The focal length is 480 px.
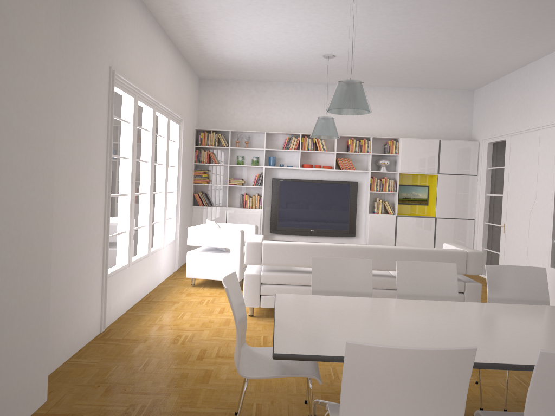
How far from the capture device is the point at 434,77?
27.8ft

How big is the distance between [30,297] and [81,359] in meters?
1.25

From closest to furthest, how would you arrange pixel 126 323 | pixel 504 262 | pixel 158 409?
1. pixel 158 409
2. pixel 126 323
3. pixel 504 262

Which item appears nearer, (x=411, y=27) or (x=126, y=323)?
(x=126, y=323)

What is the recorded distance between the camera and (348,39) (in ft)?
21.4

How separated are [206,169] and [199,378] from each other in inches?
240

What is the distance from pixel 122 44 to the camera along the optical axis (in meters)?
4.85

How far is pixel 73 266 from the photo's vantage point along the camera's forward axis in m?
3.91

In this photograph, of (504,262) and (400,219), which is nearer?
(504,262)

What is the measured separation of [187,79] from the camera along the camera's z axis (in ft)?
26.7

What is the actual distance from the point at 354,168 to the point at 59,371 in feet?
21.6

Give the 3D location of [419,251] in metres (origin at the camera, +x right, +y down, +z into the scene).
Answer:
(1.55, 0.58, 5.26)

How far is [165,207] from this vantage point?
6.98 metres

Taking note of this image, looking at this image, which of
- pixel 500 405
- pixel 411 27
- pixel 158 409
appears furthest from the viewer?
pixel 411 27

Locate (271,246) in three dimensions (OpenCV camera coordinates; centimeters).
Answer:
(-6, 53, 527)

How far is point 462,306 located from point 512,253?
5.02 meters

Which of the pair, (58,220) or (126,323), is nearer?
(58,220)

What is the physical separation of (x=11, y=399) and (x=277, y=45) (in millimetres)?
5586

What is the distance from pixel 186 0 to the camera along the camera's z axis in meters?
5.38

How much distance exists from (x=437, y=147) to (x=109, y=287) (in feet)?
21.6

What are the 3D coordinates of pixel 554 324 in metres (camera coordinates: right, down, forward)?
(1.65, 0.76, 2.86)

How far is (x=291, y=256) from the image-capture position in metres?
5.27

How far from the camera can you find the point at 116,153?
494cm
